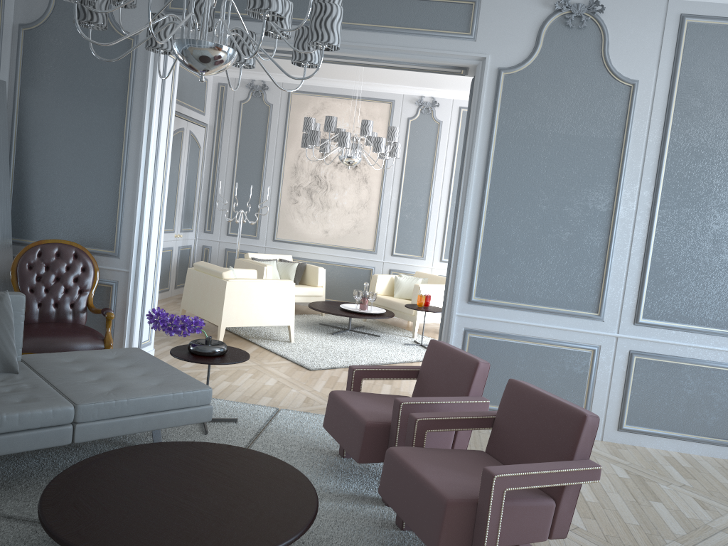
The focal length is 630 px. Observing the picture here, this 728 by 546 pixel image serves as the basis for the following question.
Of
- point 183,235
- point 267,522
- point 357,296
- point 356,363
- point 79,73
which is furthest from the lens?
point 183,235

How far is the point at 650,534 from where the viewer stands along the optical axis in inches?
106

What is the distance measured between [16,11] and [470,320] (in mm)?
3558

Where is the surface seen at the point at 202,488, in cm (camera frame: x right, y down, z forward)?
(-55, 76, 213)

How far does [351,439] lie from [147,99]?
262cm

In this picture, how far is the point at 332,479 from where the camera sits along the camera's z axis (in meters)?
2.85

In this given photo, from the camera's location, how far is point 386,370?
3145mm

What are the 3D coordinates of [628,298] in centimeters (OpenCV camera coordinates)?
(160, 22, 381)

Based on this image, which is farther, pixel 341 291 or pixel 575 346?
pixel 341 291

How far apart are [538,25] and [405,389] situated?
256cm

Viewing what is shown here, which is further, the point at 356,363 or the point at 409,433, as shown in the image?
the point at 356,363

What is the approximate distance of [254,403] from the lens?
3.82 m

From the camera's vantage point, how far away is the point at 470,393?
9.24 feet

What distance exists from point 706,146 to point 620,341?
126 cm

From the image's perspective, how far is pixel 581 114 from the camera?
3.77 m

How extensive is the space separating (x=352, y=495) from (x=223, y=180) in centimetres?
570

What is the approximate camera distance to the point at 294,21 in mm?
3910

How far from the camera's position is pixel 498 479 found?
6.46 ft

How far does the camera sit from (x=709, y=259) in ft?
12.3

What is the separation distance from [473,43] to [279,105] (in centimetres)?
422

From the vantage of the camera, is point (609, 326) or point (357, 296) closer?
point (609, 326)

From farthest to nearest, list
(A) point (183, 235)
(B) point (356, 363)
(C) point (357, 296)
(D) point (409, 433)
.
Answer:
(A) point (183, 235)
(C) point (357, 296)
(B) point (356, 363)
(D) point (409, 433)

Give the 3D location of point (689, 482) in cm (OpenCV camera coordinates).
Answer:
(174, 118, 336)
